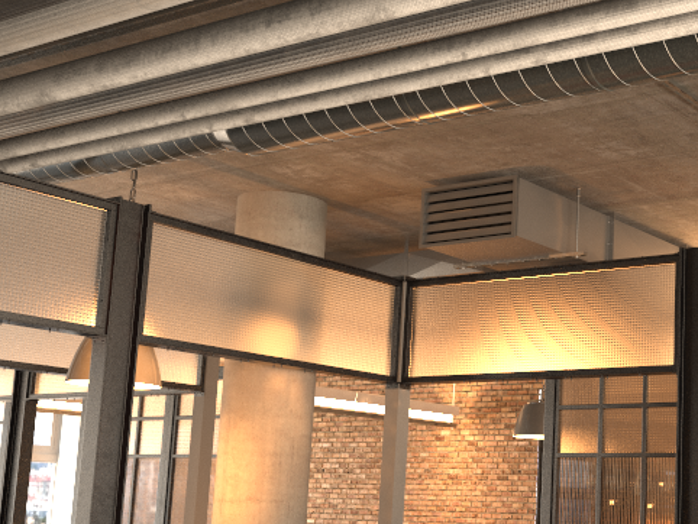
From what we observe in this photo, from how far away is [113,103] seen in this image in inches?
168

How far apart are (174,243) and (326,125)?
170 cm

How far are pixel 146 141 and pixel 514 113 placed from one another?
5.00 feet

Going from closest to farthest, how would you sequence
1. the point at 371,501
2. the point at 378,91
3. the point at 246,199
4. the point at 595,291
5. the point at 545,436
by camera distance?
the point at 378,91 → the point at 595,291 → the point at 246,199 → the point at 545,436 → the point at 371,501

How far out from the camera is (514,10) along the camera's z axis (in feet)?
10.4

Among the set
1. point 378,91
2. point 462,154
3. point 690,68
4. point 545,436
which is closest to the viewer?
point 690,68

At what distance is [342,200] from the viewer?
272 inches

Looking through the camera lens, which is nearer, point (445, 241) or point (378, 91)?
point (378, 91)

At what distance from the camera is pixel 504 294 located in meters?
6.68

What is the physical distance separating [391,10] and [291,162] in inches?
118

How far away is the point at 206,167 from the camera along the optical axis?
21.2 feet

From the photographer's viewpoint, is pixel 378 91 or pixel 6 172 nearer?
pixel 378 91

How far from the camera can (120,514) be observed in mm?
5572

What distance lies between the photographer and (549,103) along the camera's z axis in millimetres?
5027

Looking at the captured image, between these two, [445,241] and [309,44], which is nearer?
[309,44]

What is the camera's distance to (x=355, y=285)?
689cm

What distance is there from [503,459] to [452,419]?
731 mm

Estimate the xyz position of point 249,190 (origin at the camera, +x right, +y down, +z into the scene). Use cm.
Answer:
(-51, -39, 685)

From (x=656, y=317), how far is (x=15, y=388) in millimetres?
5356

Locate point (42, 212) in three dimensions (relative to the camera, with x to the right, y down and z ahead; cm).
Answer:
(-126, -21, 550)

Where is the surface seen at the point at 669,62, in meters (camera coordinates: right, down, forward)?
(0.97, -0.61, 3.58)

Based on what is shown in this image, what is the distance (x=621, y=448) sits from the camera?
715 centimetres

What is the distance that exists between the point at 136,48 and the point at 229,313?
245 centimetres
